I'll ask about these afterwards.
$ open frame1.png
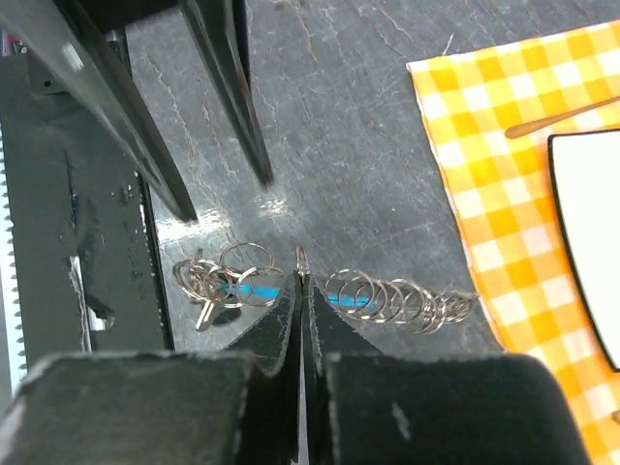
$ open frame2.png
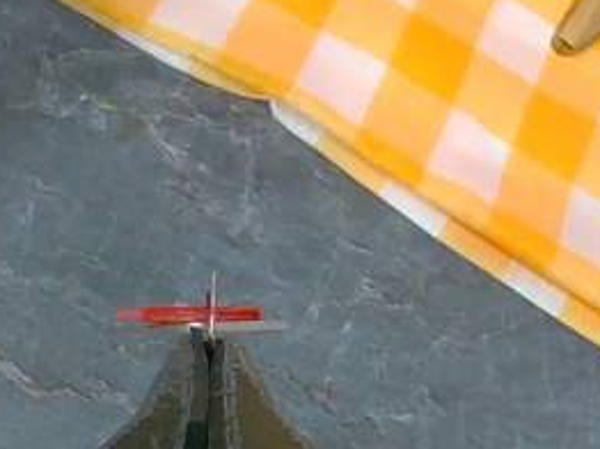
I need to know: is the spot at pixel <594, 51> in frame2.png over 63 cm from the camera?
No

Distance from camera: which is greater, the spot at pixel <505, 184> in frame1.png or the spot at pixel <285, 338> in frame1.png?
Between the spot at pixel <285, 338> in frame1.png and the spot at pixel <505, 184> in frame1.png, the one that lies farther from the camera is the spot at pixel <505, 184> in frame1.png.

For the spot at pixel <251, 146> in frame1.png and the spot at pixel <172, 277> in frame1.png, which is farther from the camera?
In terms of distance to the camera, between the spot at pixel <251, 146> in frame1.png and the spot at pixel <172, 277> in frame1.png the larger belongs to the spot at pixel <172, 277> in frame1.png.

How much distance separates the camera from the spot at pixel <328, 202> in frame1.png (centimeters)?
The distance from the camera to the spot at pixel <328, 202> in frame1.png comes out to 35.4 cm.

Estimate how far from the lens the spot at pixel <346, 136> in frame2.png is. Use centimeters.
From the lens, the spot at pixel <346, 136> in frame2.png is about 28.1 cm away.

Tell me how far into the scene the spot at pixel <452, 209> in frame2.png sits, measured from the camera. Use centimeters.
The z-distance from the camera to the spot at pixel <452, 209> in frame2.png is 29.0 cm.

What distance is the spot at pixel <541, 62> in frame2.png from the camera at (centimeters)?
The distance between the lens and the spot at pixel <541, 62> in frame2.png is 32.1 cm.

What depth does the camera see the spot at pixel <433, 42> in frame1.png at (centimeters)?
The camera is separated from the spot at pixel <433, 42> in frame1.png by 39.2 cm.

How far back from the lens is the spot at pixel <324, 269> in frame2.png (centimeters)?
The estimated depth of the spot at pixel <324, 269> in frame2.png from the camera is 29.2 cm.

